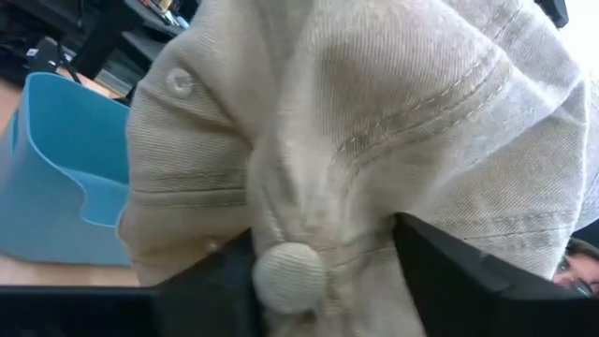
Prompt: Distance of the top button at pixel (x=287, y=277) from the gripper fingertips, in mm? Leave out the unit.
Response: 40

